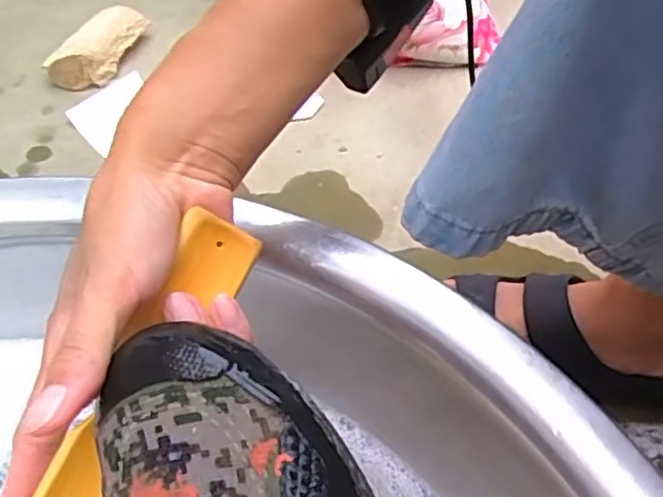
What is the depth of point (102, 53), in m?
0.823
